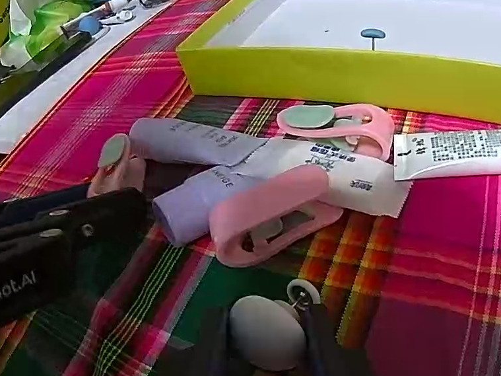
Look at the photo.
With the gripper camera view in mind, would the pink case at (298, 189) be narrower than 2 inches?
Yes

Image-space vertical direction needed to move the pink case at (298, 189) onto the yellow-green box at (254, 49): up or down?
Up

